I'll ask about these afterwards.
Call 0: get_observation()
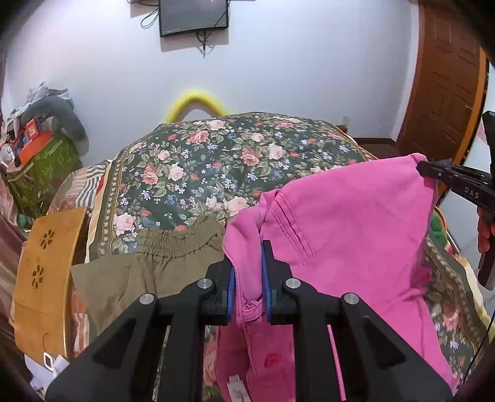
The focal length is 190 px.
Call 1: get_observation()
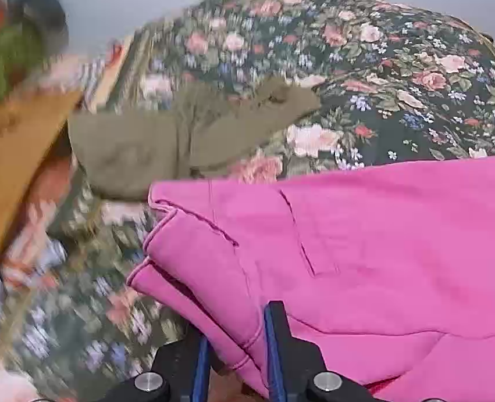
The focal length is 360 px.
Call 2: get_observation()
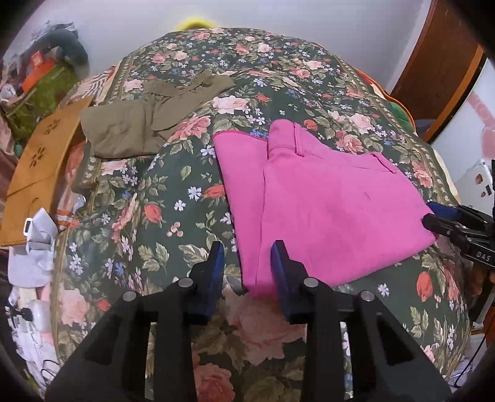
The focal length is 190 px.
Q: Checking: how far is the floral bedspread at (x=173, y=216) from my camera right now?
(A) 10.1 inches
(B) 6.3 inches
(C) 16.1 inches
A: B
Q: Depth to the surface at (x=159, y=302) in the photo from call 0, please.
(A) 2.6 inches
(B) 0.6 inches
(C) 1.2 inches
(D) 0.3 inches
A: A
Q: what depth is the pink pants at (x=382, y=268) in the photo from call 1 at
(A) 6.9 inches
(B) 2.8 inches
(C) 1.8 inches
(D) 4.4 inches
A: A
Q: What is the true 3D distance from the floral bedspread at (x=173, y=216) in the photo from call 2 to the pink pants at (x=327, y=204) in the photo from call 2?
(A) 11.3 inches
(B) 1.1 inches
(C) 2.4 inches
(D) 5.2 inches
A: D
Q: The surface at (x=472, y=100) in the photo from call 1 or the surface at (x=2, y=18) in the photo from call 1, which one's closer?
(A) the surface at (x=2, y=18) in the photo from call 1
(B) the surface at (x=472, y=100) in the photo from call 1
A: B
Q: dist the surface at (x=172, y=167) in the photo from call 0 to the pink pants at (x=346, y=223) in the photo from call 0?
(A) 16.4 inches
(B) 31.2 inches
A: A
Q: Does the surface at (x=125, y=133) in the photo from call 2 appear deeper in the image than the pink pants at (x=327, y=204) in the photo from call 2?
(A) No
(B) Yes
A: B
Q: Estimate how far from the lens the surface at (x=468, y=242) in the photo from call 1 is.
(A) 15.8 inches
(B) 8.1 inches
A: B
